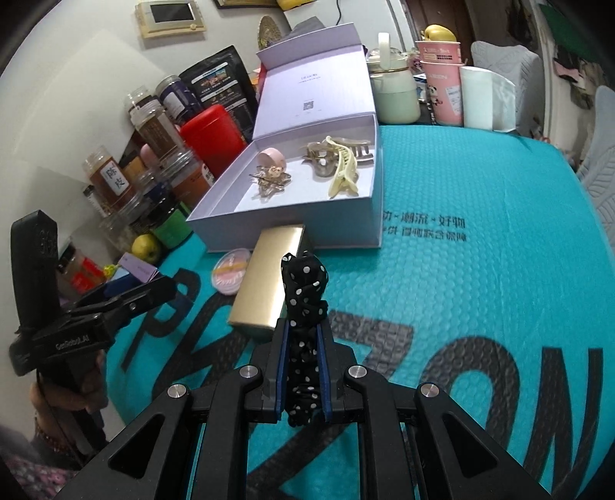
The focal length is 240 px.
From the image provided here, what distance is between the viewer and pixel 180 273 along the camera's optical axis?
12.03 inches

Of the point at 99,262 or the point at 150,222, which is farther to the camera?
the point at 99,262

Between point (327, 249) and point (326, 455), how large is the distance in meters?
0.185

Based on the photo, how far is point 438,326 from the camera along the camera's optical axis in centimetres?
15.1

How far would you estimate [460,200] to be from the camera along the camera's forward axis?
21.4cm

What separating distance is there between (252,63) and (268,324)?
37.83 inches

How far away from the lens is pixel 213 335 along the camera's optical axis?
0.217m

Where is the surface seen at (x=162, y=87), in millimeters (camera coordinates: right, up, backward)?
(-283, 353, -315)

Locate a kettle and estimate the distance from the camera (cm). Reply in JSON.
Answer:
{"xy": [393, 89], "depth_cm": 31.9}

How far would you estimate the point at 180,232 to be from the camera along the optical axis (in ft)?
1.128

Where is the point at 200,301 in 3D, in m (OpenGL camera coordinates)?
(-0.119, -0.045, -0.255)

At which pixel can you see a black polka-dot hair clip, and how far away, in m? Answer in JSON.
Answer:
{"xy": [303, 292], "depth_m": 0.103}

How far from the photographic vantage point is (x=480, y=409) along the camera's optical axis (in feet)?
0.332

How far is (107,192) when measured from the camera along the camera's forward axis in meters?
0.293

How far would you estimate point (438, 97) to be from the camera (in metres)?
0.304

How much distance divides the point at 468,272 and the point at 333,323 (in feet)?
0.405

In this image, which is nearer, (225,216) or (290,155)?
(225,216)

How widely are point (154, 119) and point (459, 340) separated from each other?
0.484 metres

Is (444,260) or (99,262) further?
(99,262)
